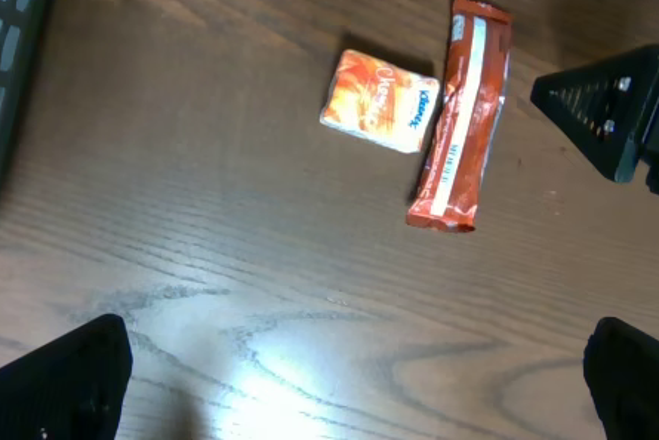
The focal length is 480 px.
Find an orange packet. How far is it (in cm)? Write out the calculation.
Position in the image: (445, 205)
Opposite edges: (440, 228), (488, 5)
Span in pixels = sqrt((488 - 440)^2 + (228 - 5)^2) = 228 px
Real span ≈ 17.1 cm
Distance = focal length * real span / span in pixels = 480 * 17.1 / 228 = 36.0 cm
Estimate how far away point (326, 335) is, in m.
0.369
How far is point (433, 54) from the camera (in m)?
0.367
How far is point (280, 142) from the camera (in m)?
0.356
